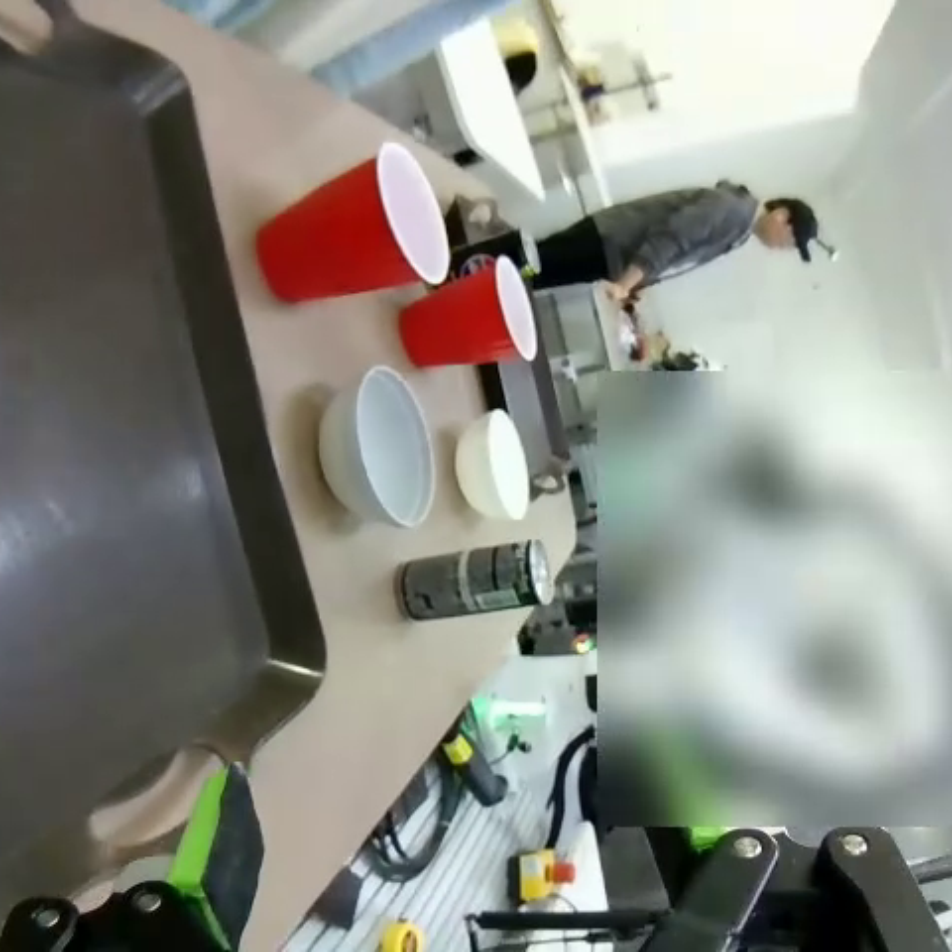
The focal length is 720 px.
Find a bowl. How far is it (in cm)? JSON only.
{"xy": [490, 467], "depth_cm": 64.4}
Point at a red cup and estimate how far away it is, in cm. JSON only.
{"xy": [367, 233], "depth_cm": 40.8}
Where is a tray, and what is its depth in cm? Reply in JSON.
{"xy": [46, 590], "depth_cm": 28.7}
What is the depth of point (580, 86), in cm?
306.9
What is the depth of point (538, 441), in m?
0.906
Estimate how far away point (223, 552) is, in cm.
39.7
